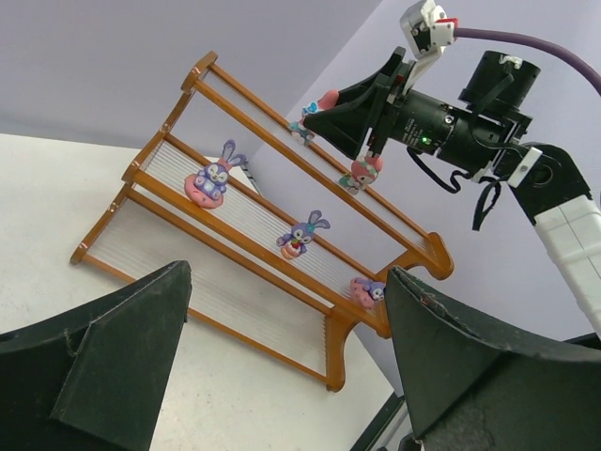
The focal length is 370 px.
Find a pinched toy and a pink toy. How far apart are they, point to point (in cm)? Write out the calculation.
Pinched toy: pixel (293, 243), depth ≈ 57.0 cm
Pink toy: pixel (205, 188), depth ≈ 51.4 cm
Difference across the image ≈ 14.5 cm
Depth difference = 57.0 - 51.4 = 5.6 cm
Straight-line distance = √(difference across the image² + depth difference²) = √(14.5² + 5.6²) = 15.5 cm
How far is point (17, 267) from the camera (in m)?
0.459
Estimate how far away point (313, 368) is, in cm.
68.9
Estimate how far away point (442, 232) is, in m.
0.795
